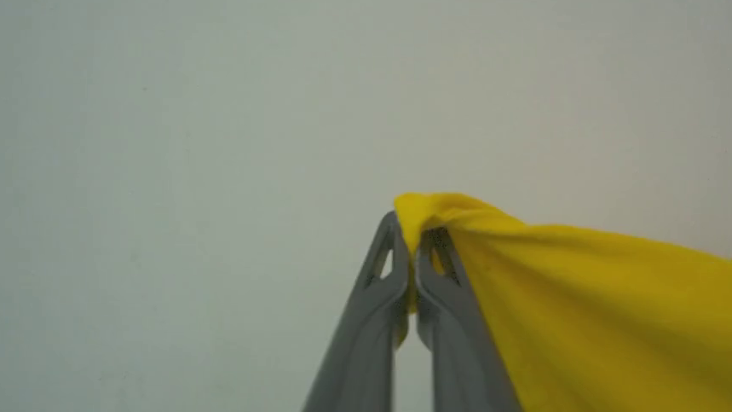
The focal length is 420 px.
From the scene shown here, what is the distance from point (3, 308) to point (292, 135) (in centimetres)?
26.4

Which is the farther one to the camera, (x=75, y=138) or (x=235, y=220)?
(x=75, y=138)

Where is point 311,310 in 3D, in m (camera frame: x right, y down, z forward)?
(-0.031, 0.060, 0.260)

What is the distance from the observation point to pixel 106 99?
264 millimetres

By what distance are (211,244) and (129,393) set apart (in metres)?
0.14

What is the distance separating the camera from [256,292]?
26.5 centimetres

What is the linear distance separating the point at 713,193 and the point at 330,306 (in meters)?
0.21

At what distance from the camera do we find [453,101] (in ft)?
0.66

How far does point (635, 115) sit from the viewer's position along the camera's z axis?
18.3 centimetres

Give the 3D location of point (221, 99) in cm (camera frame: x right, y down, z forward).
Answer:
(-7.6, -5.7, 23.1)

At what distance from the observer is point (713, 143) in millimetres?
178

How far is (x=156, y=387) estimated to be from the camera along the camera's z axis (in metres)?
0.31

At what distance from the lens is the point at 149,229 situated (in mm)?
269

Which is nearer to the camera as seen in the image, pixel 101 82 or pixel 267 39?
pixel 267 39

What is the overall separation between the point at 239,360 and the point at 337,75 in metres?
0.19

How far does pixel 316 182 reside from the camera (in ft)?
0.77

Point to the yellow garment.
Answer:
(648, 344)

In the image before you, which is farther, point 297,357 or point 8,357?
point 8,357
